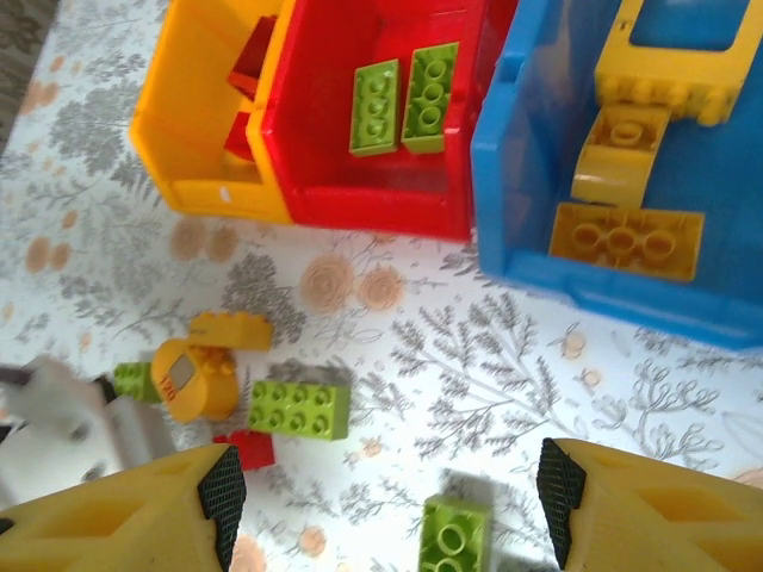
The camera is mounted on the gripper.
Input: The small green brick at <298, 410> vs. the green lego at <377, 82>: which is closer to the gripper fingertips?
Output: small green brick
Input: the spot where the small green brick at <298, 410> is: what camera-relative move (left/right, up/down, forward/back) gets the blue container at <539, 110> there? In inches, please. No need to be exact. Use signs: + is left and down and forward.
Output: (5, 6, 4)
